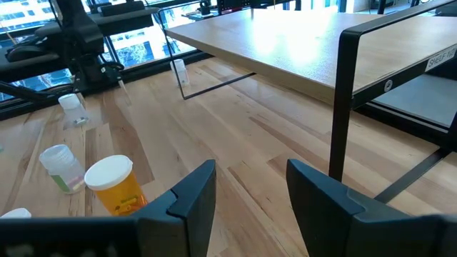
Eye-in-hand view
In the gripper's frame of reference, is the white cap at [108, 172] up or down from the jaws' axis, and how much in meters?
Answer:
down: 0.066
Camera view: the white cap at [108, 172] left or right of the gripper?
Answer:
left
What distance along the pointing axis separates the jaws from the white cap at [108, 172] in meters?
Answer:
0.104
